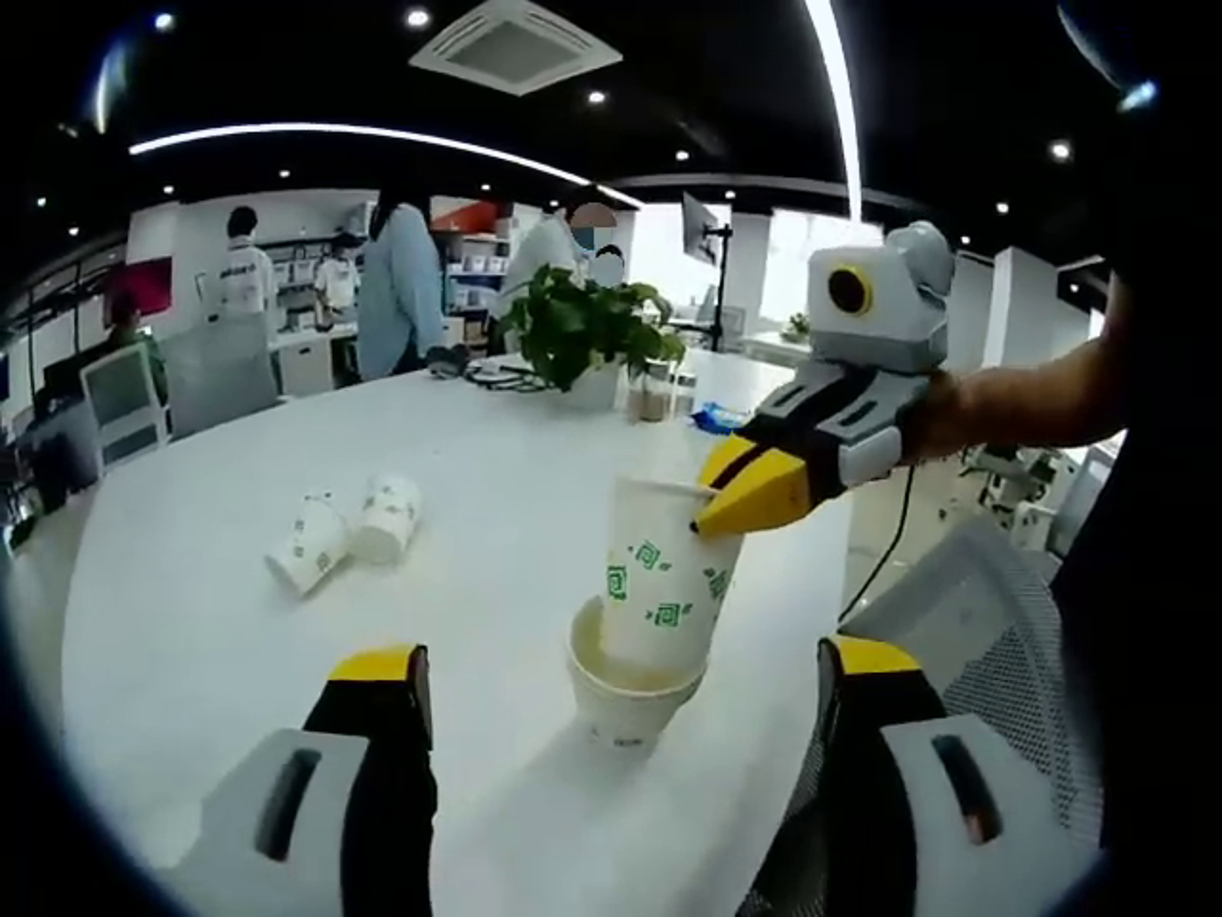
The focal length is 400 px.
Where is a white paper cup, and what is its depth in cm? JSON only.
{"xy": [669, 574], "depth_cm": 16.7}
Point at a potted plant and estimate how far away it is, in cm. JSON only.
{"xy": [579, 329], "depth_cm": 72.3}
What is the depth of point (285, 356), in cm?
186.4
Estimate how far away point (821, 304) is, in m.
0.186
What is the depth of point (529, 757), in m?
0.202
